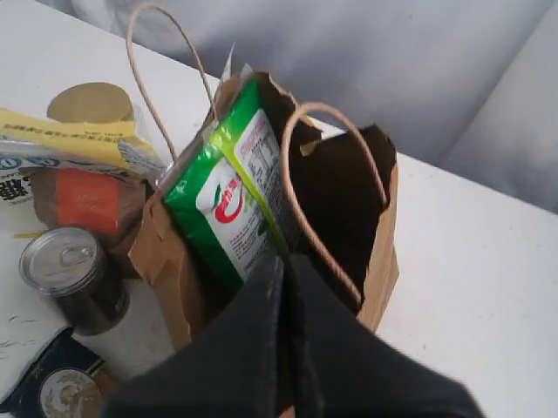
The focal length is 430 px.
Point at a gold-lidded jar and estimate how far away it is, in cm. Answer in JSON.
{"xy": [90, 102], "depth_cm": 51.8}
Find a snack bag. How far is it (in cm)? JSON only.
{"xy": [231, 205], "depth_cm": 35.9}
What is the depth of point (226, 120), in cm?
35.2
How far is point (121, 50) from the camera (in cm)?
85.4
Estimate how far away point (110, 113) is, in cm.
50.7
